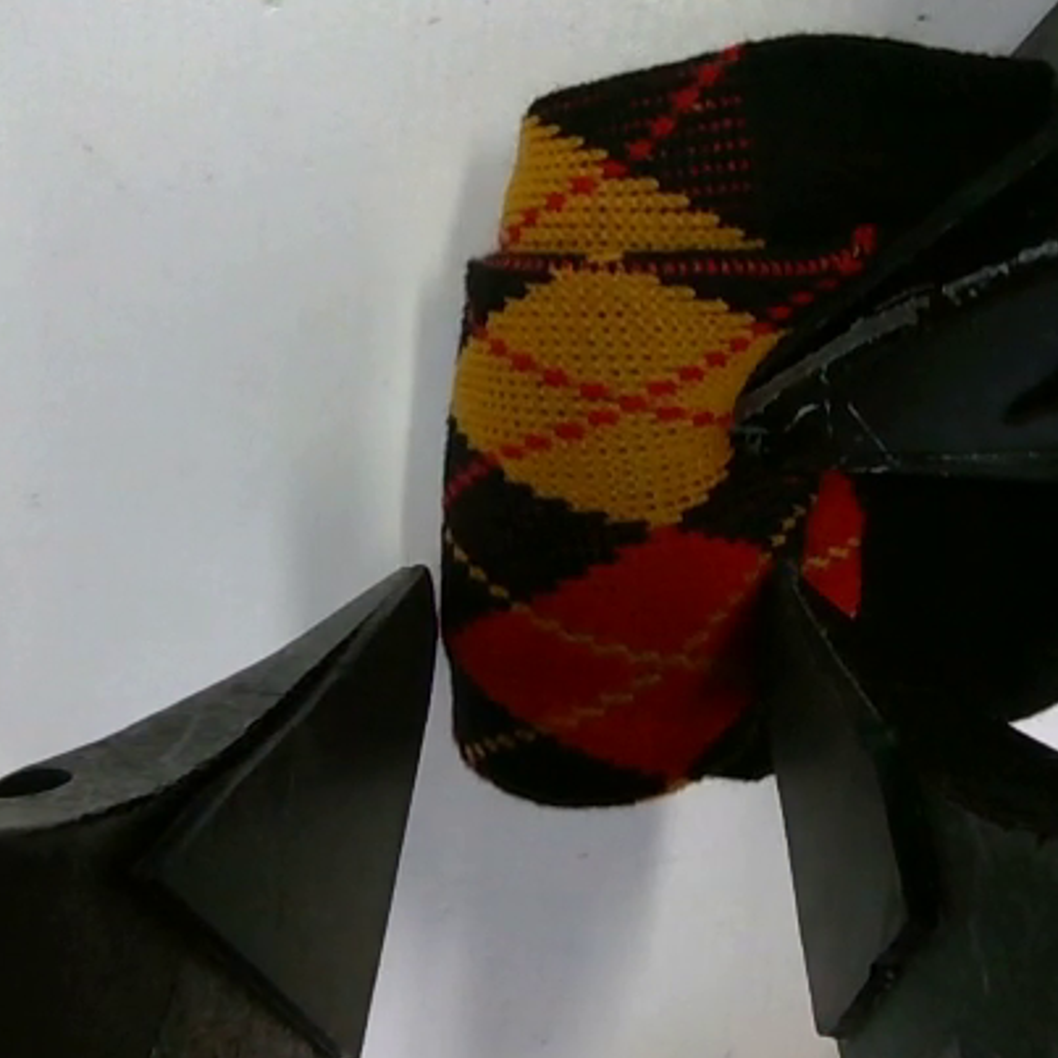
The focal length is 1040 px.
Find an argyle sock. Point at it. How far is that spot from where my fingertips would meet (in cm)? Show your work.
Where the fingertips would meet: pixel (593, 593), depth ≈ 14.9 cm
Argyle sock: pixel (694, 200), depth ≈ 12.4 cm
Ahead = object depth - fingertip depth = 12.4 - 14.9 = -2.5 cm
Right of the fingertips ≈ 1.3 cm
Down from the fingertips ≈ -5.0 cm
Distance = √(ahead² + right² + down²) = √((-2.5)² + 1.3² + (-5.0)²) = 5.7 cm
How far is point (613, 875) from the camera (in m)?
0.20
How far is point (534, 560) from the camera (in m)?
0.13
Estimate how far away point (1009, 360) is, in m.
0.12
